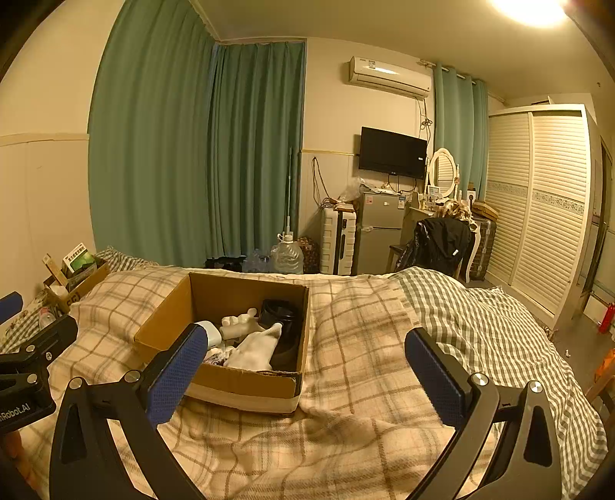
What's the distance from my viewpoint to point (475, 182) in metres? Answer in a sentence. From where the picture was taken, point (475, 182) is about 2.19 metres away.
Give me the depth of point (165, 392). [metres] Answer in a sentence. Seen from the camera, point (165, 392) lies at a depth of 0.07 metres.
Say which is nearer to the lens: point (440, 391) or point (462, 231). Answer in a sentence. Checking point (440, 391) against point (462, 231), the one with less depth is point (440, 391).
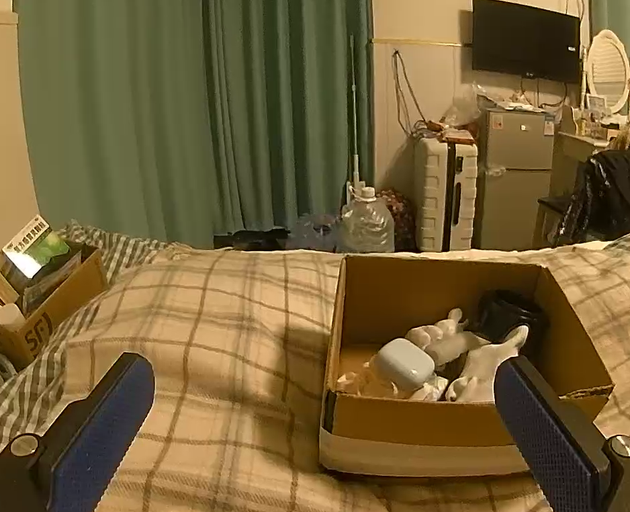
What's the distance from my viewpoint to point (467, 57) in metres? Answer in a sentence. From where the picture was taken, point (467, 57) is about 2.04 metres away.
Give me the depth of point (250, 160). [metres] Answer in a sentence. Seen from the camera, point (250, 160) lies at a depth of 2.38 metres.
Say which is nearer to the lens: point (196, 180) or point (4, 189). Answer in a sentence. Checking point (196, 180) against point (4, 189), the one with less depth is point (4, 189).
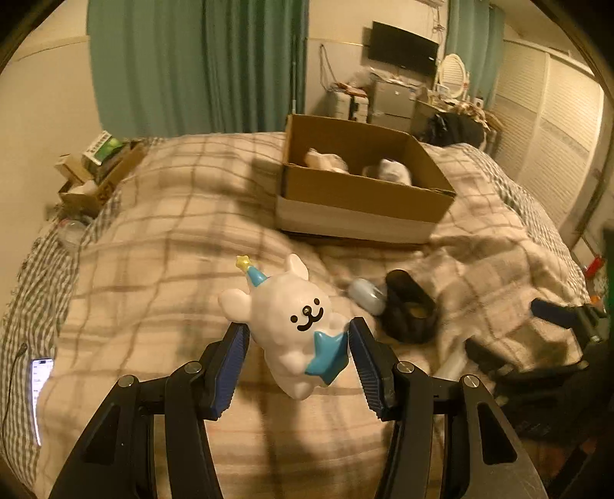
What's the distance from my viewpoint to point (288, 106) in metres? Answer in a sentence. From where the picture was taken, point (288, 106) is about 1.93 metres away.
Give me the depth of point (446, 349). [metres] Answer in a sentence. Seen from the camera, point (446, 349) lies at a depth of 0.18 metres.
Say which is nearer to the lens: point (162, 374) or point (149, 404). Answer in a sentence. Checking point (162, 374) against point (149, 404), the one with less depth is point (149, 404).
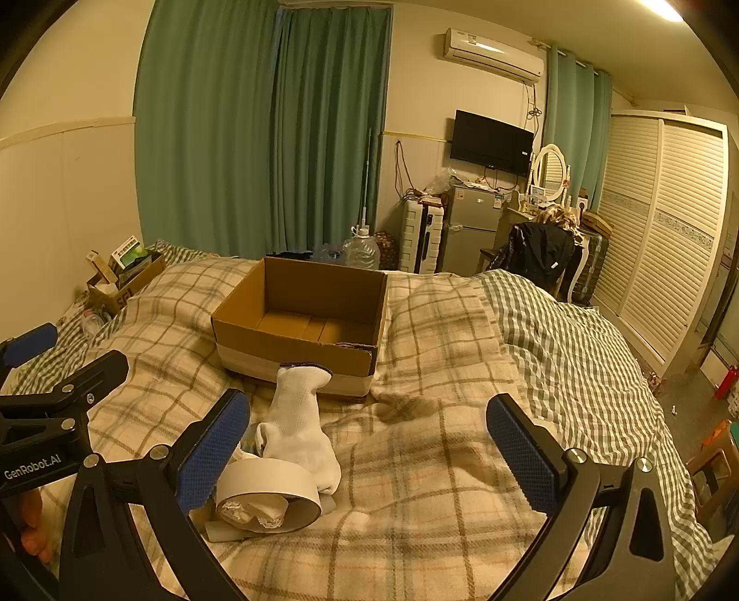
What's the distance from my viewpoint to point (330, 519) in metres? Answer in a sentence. From where the picture was taken, point (330, 519) is about 0.19 metres away.
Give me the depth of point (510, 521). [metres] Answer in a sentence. Seen from the camera, point (510, 521) lies at a depth of 0.15 metres.
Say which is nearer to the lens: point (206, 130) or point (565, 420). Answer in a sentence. Checking point (206, 130) against point (565, 420), the one with less depth is point (565, 420).
